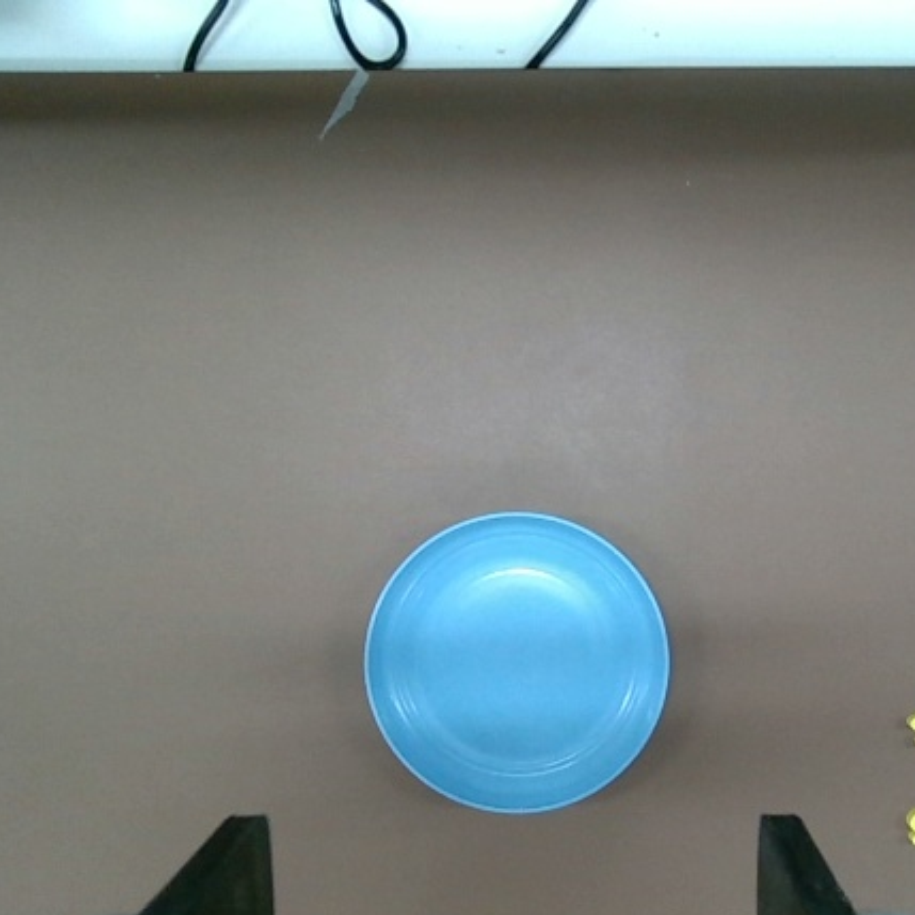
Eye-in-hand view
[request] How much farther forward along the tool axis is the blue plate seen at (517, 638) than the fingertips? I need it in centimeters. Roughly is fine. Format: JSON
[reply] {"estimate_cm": 39}
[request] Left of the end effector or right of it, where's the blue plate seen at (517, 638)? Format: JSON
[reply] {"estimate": "left"}
